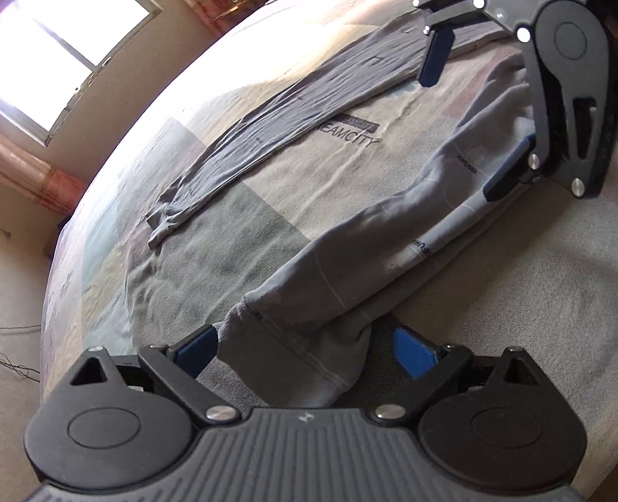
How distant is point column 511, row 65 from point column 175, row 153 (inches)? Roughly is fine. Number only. 21
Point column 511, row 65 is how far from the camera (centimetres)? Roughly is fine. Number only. 17
